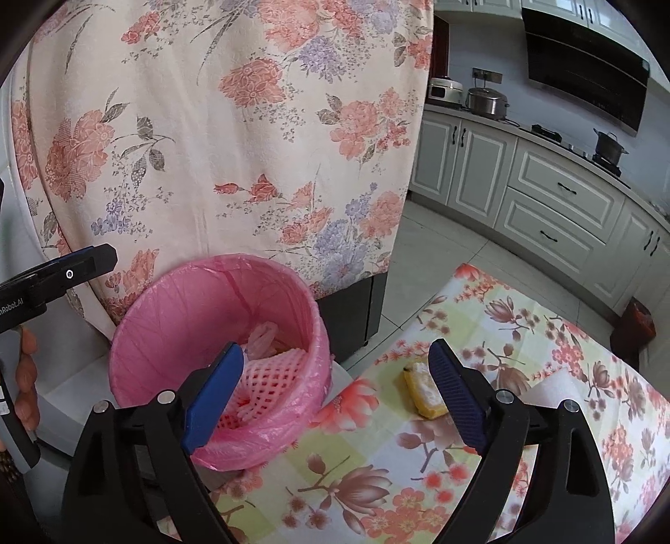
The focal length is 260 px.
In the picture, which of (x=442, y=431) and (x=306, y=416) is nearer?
(x=306, y=416)

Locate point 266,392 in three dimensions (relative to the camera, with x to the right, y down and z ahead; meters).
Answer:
(-0.065, 0.107, 0.216)

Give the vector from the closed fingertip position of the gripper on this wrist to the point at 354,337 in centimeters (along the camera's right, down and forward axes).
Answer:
(5.9, 16.7, 72.5)

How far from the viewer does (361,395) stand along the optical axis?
9.81 inches

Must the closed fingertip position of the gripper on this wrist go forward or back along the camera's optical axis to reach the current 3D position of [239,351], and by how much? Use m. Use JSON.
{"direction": "back", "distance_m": 0.021}

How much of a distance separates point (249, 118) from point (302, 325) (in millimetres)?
271

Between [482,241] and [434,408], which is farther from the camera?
[482,241]

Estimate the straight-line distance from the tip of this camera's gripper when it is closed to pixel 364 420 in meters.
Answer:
0.148

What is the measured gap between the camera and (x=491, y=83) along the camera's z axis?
1279 mm

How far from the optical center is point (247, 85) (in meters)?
0.240

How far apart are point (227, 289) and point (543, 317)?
0.475m

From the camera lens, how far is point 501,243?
146.2 centimetres

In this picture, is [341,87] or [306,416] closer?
[306,416]

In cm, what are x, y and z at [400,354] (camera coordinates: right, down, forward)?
(7.3, 9.0, 28.3)

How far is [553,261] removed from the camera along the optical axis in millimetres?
1173

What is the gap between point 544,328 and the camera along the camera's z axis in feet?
0.953

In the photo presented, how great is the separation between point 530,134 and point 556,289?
37.12 inches

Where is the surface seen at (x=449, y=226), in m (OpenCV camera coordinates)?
(0.782, -0.352, 1.656)

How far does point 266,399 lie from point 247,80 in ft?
1.174

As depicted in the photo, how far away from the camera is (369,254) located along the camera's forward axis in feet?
2.004

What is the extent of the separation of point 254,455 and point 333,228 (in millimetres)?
409

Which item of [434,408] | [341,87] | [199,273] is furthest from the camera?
[341,87]

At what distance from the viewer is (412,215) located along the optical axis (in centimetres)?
176.4

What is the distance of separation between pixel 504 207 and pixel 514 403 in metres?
1.666

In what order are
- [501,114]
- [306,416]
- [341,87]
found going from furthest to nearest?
[501,114] → [341,87] → [306,416]

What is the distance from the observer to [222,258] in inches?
11.93

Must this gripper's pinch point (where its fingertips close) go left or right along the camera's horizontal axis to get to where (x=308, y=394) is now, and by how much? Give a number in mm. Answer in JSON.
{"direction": "left", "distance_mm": 22}
